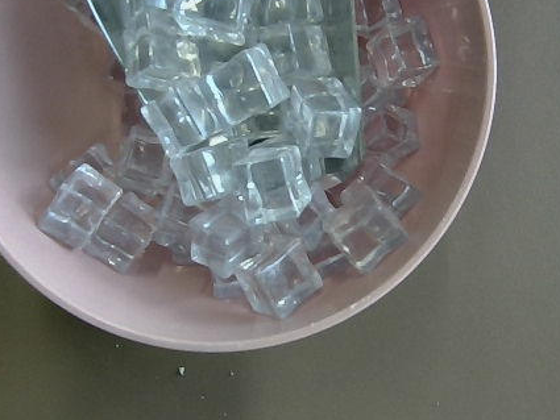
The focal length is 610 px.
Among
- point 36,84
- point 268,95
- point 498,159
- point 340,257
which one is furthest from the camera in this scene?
point 498,159

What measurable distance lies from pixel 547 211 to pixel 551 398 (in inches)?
3.70

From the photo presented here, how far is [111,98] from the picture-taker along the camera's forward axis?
301 millimetres

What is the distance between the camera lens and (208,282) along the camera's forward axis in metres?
0.274

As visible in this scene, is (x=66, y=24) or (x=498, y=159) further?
(x=498, y=159)

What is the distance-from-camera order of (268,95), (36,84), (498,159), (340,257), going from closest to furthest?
(268,95)
(340,257)
(36,84)
(498,159)

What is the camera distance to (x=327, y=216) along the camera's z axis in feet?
0.790

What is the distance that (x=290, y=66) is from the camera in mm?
225

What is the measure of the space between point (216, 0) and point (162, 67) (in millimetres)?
32

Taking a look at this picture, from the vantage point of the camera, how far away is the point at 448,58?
0.245 meters

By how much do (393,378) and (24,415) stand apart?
18.9cm

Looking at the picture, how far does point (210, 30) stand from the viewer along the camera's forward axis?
0.732 feet

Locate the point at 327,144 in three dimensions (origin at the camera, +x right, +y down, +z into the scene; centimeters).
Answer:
(1.8, -2.4, 22.4)

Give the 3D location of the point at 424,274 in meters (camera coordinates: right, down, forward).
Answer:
(0.074, 0.033, 0.308)

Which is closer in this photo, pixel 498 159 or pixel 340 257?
pixel 340 257

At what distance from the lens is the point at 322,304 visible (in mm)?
231

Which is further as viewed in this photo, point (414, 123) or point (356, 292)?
point (414, 123)

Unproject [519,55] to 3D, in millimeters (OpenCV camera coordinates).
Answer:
(123, -79, 307)

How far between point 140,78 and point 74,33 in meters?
0.074

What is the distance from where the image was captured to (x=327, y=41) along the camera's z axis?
0.225m

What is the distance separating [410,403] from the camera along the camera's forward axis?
30.8 cm

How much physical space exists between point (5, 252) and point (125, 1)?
102 mm

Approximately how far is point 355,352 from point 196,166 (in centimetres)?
13.8
